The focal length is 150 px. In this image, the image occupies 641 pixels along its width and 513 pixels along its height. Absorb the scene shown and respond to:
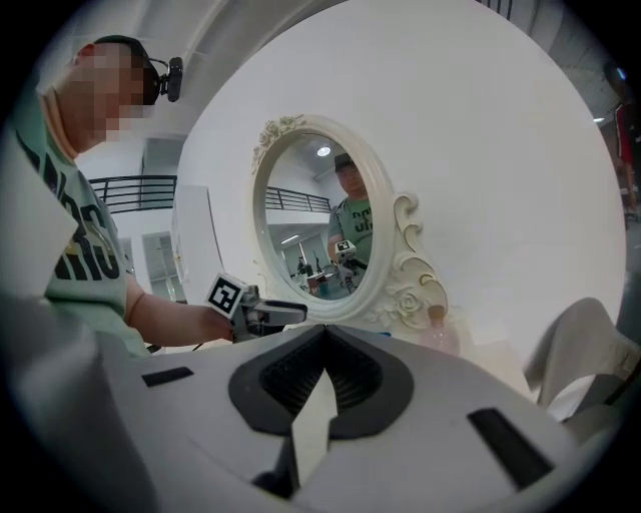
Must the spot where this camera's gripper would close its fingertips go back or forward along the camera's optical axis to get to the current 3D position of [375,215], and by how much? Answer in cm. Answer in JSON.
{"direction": "forward", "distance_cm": 21.2}

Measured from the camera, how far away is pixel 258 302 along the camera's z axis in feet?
0.955

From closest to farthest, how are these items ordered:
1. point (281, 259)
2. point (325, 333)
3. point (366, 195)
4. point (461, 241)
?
point (325, 333) → point (461, 241) → point (366, 195) → point (281, 259)

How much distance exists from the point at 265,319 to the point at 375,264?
0.258 m

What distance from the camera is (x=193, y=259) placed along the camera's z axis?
86.1 cm

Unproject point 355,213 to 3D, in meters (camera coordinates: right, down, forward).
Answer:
(0.084, -0.100, 0.383)

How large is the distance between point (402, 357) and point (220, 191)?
115.7cm

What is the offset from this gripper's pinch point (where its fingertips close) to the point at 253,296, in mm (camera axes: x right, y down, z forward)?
(-137, 39, 186)

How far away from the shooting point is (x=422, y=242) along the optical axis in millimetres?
285

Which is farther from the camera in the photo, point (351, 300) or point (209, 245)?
point (209, 245)

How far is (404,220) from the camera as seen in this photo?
0.960ft

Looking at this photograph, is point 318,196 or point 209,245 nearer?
point 318,196

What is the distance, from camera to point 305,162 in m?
0.455

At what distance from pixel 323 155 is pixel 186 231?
3.512 feet

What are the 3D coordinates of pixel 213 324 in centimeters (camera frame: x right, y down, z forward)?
(-21.3, 14.1, 24.2)

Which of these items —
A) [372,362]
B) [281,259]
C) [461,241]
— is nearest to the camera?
[372,362]

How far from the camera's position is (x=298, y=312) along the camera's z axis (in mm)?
282

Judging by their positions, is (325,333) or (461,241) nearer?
(325,333)

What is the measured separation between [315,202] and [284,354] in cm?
44.7

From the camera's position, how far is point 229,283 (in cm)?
24.8

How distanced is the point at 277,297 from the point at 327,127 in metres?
0.604

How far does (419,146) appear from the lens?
25.3 cm

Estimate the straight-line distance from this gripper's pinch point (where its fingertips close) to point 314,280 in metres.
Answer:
0.412

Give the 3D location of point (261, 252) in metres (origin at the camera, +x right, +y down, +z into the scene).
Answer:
(-0.246, 0.004, 0.585)

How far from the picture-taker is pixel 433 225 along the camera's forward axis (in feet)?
0.882

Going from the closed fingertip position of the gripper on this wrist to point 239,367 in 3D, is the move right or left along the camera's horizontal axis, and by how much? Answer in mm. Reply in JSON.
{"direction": "left", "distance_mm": 31}

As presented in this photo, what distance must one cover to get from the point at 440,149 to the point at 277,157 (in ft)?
1.721
